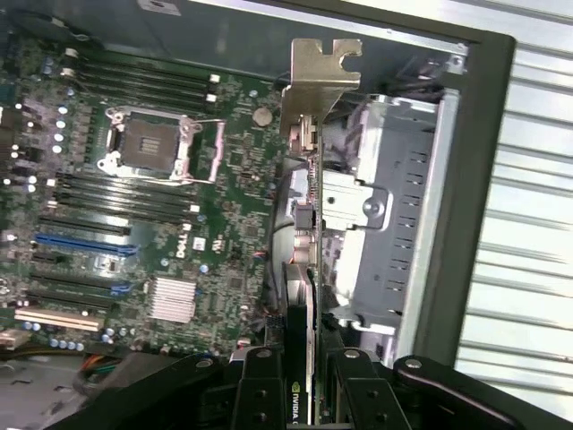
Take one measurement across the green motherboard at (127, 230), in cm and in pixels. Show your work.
Actual size ≈ 30.5 cm
Edges: (112, 344), (150, 59)
Size in the image = sqrt((150 - 112)^2 + (344 - 59)^2) = 288 px
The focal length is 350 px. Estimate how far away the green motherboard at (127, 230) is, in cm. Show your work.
Distance = focal length * actual size / size in the image = 350 * 30.5 / 288 = 37.1 cm
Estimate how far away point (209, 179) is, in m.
0.378
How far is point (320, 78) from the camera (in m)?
0.117
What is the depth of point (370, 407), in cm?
7.7
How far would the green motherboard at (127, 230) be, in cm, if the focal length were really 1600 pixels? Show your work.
Distance = focal length * actual size / size in the image = 1600 * 30.5 / 288 = 169.4 cm
